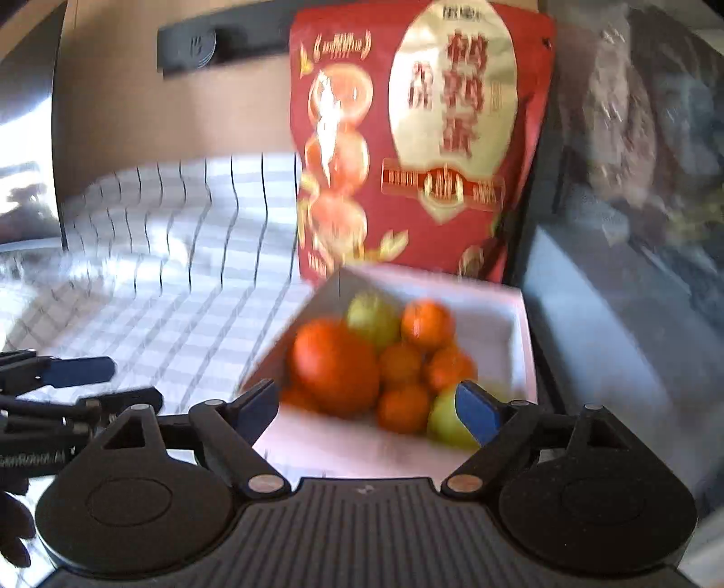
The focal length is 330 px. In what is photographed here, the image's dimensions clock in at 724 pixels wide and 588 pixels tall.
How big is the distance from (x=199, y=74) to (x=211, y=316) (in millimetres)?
340

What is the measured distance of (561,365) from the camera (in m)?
0.25

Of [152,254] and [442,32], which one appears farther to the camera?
[152,254]

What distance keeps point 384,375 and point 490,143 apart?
8.80 inches

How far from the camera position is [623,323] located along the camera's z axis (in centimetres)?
17.6

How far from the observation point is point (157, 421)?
7.3cm

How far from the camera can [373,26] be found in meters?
0.24

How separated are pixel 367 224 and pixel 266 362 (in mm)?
176

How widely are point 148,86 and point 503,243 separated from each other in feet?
1.78

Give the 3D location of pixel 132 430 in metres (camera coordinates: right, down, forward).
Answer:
(-0.061, 0.033, 0.068)

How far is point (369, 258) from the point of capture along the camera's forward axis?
0.35 meters

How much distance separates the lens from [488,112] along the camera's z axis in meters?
0.25

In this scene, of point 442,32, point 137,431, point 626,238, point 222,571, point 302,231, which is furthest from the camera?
point 302,231

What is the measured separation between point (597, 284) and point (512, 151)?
140mm

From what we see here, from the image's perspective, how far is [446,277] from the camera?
0.34 meters

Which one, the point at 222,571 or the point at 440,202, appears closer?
the point at 222,571

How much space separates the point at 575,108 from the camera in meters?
0.26

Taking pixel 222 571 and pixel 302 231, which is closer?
pixel 222 571

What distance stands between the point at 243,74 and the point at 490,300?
1.365ft

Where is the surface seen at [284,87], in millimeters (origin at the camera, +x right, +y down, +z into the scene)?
(-103, -279, 361)

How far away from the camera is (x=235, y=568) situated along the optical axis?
0.03 metres

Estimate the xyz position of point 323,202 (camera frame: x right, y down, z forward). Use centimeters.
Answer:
(-4.5, -10.9, 35.3)

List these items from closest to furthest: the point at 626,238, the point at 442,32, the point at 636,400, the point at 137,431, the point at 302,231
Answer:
1. the point at 137,431
2. the point at 636,400
3. the point at 442,32
4. the point at 626,238
5. the point at 302,231
